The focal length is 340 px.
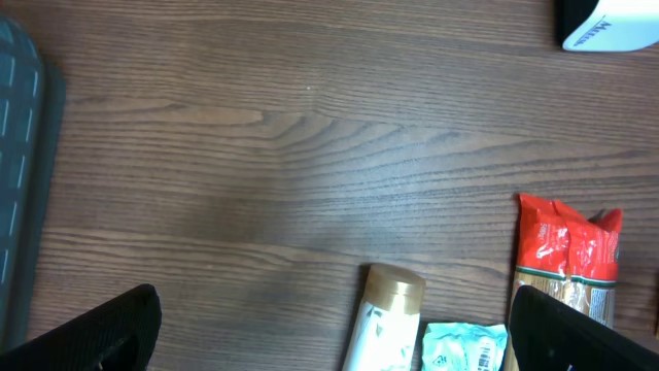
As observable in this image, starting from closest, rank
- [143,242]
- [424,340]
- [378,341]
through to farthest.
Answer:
[378,341] < [424,340] < [143,242]

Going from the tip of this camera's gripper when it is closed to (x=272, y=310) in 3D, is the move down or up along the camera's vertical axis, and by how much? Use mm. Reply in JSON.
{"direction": "down", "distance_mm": 79}

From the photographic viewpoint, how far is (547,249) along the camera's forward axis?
28.2 cm

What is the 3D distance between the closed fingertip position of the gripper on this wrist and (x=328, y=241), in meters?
0.21

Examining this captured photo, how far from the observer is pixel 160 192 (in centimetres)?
30.5

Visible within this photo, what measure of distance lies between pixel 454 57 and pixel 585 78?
5.20 inches

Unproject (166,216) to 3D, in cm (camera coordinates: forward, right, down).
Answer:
(30.4, -15.0, 2.8)

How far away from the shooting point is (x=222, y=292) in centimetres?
30.2

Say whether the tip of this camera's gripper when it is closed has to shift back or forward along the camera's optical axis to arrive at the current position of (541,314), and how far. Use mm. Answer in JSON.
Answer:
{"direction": "back", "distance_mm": 17}

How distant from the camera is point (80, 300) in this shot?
0.30 m

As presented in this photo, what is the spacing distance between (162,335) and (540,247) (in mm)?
341

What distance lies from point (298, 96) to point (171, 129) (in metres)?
0.12

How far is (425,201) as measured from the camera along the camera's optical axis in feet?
1.03

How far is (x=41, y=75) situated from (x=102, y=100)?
0.155 ft

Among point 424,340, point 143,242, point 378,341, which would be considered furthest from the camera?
point 143,242

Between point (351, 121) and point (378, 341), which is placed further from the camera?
point (351, 121)

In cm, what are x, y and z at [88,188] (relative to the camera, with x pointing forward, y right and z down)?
(30.2, -22.2, 0.2)

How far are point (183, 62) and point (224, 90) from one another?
0.155 feet

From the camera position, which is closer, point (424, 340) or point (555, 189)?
point (424, 340)

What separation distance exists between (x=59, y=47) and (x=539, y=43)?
1.507 ft

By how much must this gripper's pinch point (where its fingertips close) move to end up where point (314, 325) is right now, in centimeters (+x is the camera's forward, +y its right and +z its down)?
(20.7, -1.4, 9.2)

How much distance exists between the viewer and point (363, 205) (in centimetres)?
31.0

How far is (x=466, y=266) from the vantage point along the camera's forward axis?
1.019ft

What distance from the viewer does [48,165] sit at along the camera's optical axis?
297mm

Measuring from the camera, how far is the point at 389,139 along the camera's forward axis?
1.033 feet

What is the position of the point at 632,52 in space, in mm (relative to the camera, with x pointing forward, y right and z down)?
(328, 299, -133)
